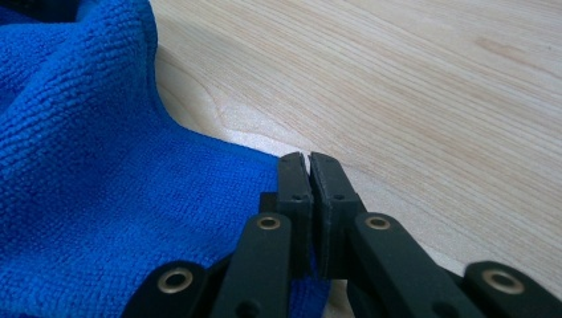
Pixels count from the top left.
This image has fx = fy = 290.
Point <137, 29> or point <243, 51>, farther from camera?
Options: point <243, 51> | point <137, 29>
point <243, 51>
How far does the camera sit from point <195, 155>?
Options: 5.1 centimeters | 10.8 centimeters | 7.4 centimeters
10.8 centimeters
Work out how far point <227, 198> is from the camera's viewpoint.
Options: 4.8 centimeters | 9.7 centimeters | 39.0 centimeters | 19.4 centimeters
9.7 centimeters
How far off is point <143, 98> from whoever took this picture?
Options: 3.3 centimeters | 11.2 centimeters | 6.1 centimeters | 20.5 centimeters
11.2 centimeters
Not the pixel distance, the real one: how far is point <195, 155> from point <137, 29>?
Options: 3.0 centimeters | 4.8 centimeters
4.8 centimeters
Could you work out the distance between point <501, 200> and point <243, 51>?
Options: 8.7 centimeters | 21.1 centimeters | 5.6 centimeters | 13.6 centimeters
13.6 centimeters
